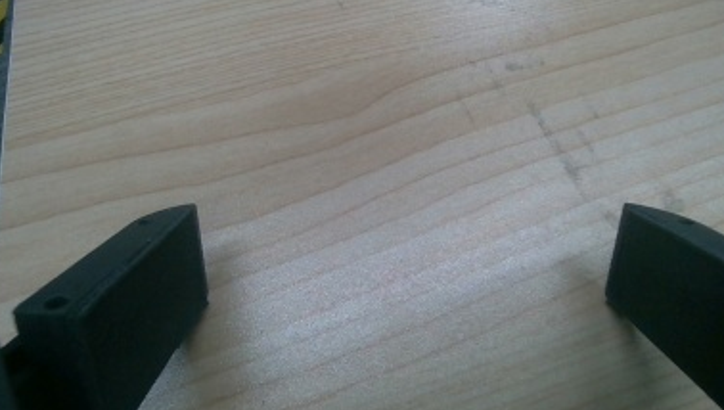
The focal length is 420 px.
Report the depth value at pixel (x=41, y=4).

14.4 centimeters.

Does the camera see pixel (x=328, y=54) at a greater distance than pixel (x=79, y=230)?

Yes.

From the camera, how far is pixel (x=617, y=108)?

12.4 centimeters.

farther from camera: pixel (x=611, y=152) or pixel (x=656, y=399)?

Pixel (x=611, y=152).

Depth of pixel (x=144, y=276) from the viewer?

6.8 centimeters.

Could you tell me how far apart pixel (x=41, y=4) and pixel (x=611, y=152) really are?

19.5 centimeters.

